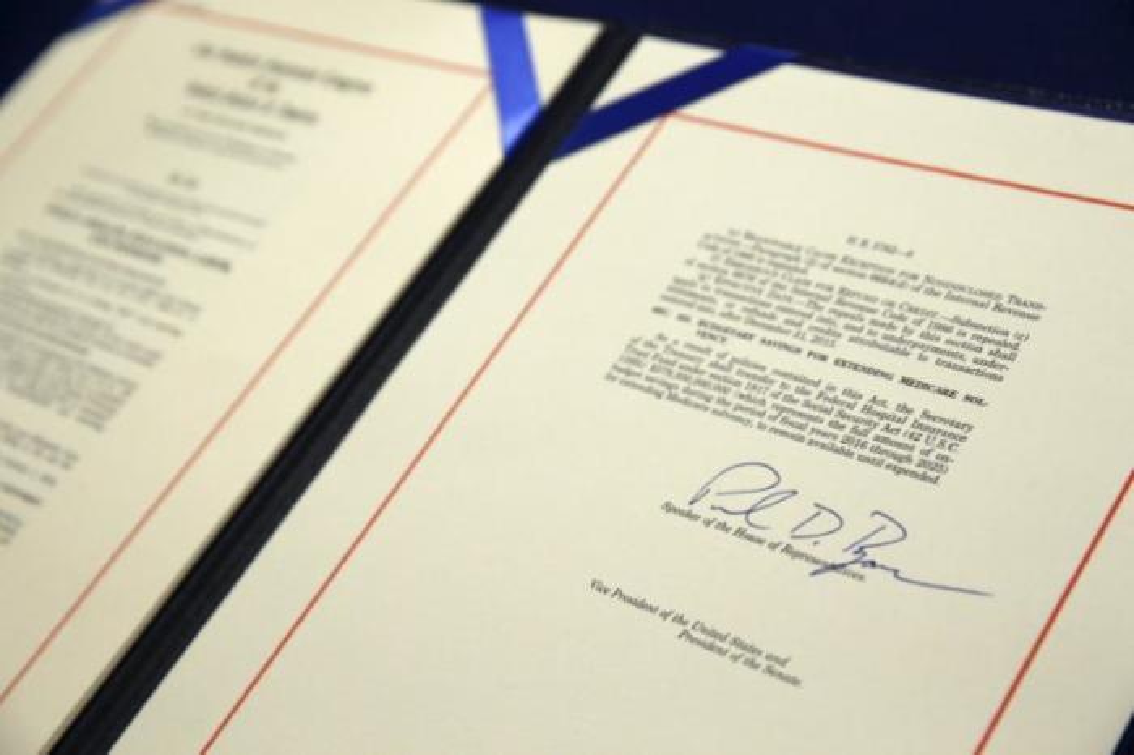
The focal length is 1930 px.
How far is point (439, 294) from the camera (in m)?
0.719
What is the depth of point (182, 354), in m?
0.765
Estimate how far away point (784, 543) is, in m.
0.598
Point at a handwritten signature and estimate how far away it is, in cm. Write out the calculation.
Location: (814, 527)
Opposite edges: (710, 478), (989, 595)
Apparent size = sqrt((989 - 710)**2 + (595 - 478)**2) = 303 px
Real size ~ 9.5 cm
Depth = focal length * real size / apparent size = 1930 * 9.5 / 303 = 60.5 cm
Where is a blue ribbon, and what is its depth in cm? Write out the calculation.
Location: (673, 94)
Opposite edges: (556, 154), (792, 52)
Apparent size = sqrt((792 - 556)**2 + (154 - 52)**2) = 257 px
Real size ~ 9.8 cm
Depth = focal length * real size / apparent size = 1930 * 9.8 / 257 = 73.6 cm
